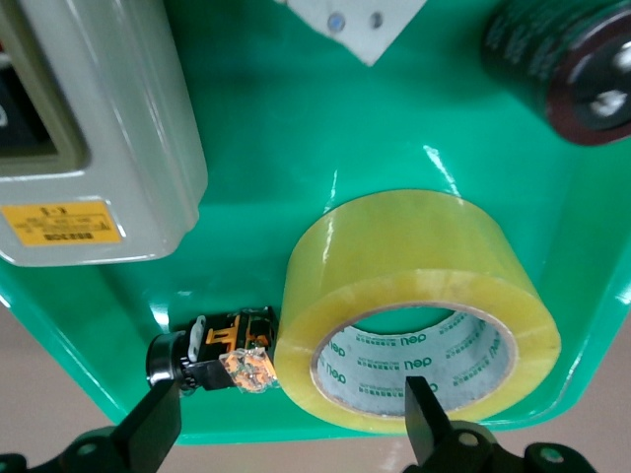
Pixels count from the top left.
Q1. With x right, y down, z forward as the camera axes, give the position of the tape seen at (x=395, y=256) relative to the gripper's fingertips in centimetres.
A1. [3.7, -5.7, -3.4]

